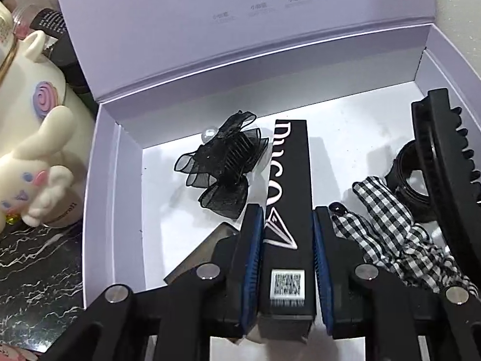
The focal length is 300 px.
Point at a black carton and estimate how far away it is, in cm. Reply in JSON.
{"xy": [286, 297], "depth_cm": 8.6}
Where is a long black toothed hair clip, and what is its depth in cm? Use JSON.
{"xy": [471, 234], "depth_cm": 11.4}
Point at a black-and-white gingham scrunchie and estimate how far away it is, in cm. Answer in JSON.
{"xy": [396, 244], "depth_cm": 13.1}
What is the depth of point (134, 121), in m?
0.180
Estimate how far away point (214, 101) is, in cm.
18.4
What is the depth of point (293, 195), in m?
0.119
